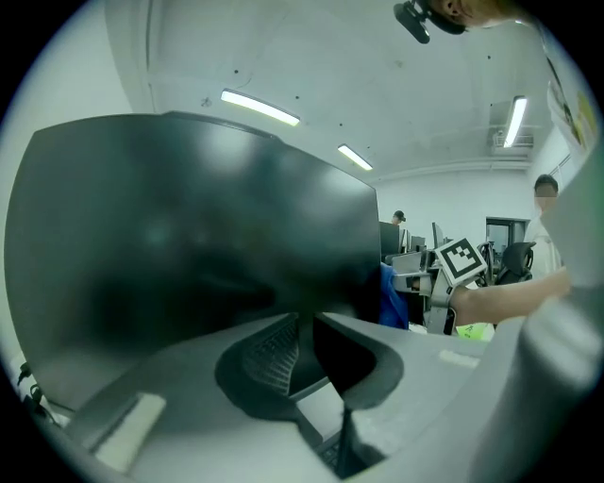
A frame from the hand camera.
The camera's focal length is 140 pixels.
(1) What distance separates the surface at (318, 120) from the camera?
Solution: 2.27 m.
(2) Report the depth value at the surface at (352, 119).
Solution: 2.16 m.
(3) how far away is the surface at (352, 166) from the camera in this shot
Solution: 3.66 m.
(4) Looking at this photo, is the surface at (237, 219) or the surface at (400, 261) farther from where the picture was taken?
Solution: The surface at (400, 261).
(5) Please identify which of the surface at (346, 269) and the surface at (412, 127) is nearest the camera.
Solution: The surface at (346, 269).
(6) Now find how far the surface at (346, 269) is from the surface at (352, 119).
Solution: 3.21 m.
